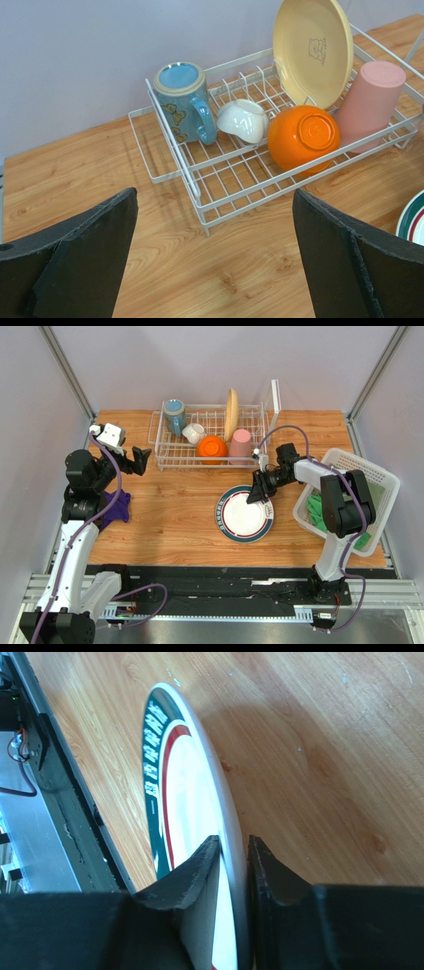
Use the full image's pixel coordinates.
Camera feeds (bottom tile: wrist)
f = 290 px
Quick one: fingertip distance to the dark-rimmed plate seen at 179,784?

It's 0.077 metres.

